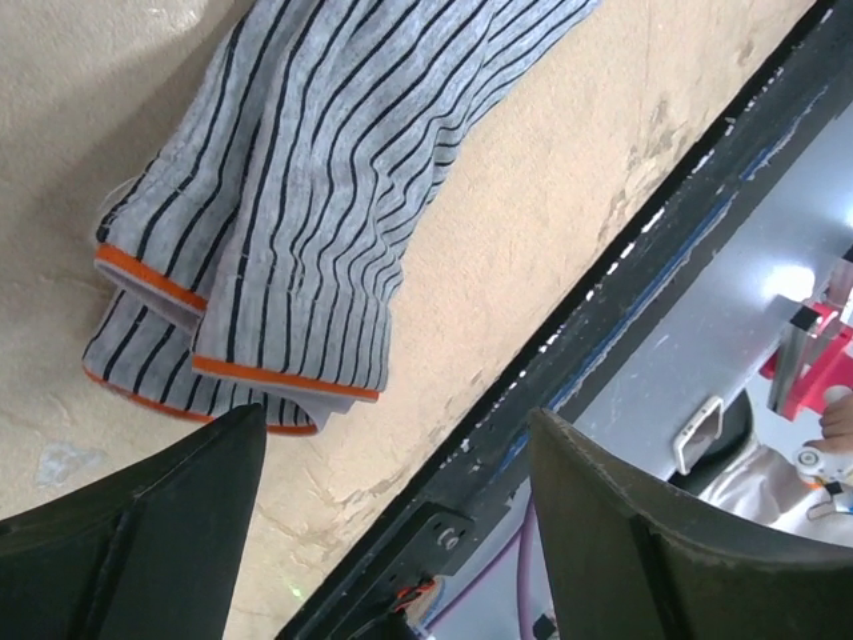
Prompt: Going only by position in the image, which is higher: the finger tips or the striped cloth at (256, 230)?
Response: the striped cloth at (256, 230)

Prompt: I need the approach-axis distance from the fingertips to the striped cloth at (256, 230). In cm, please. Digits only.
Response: 1.2

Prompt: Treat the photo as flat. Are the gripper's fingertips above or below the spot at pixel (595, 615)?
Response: above

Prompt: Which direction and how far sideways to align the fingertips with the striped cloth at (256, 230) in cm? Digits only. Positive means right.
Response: -2.7

